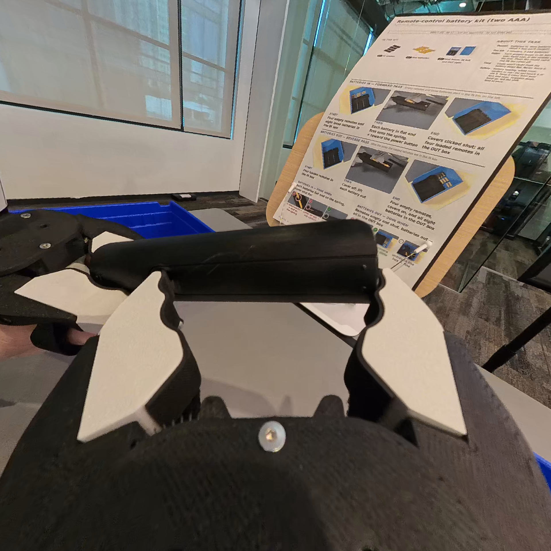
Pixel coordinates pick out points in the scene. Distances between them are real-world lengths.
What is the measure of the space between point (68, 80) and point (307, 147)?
2718 mm

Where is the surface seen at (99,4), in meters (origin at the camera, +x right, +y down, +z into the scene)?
(-1.424, -2.194, 1.873)

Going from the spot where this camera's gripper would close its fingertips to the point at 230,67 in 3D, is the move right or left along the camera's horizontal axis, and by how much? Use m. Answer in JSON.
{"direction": "left", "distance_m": 0.548}

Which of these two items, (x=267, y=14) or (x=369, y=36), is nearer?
(x=267, y=14)

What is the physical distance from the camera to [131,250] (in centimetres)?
14.3

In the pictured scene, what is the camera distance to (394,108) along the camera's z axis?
36.5 centimetres

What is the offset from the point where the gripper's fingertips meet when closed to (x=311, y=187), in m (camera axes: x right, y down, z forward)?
(0.069, -0.160, 0.290)

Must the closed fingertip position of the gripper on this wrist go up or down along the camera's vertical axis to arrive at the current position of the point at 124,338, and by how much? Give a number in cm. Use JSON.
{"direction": "down", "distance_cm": 2.8}

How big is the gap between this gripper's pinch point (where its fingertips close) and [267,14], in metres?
3.82

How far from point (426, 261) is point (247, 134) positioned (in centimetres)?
359.1

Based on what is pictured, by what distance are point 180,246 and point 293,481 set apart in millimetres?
118

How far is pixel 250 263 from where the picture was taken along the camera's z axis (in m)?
0.12

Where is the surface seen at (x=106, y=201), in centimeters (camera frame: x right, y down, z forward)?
(-177.9, -77.6, 242.7)

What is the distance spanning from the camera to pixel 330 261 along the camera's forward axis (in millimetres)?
108

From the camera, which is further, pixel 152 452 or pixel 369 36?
pixel 369 36

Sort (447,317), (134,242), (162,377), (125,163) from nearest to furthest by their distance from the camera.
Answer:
(162,377) → (134,242) → (447,317) → (125,163)

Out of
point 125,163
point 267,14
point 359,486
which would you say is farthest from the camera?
point 267,14

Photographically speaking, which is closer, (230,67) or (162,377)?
(162,377)

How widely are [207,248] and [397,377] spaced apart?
0.10 meters

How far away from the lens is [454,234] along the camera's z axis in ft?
1.03

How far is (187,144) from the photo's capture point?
9.172 ft

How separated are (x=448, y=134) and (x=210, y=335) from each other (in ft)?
1.50

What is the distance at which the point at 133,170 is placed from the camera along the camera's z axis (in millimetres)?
2517

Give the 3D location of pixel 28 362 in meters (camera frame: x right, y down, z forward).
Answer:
(-0.307, 0.109, 0.287)

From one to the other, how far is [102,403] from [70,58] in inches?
120.08

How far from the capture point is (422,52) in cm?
37.1

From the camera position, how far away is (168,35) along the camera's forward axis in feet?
7.40
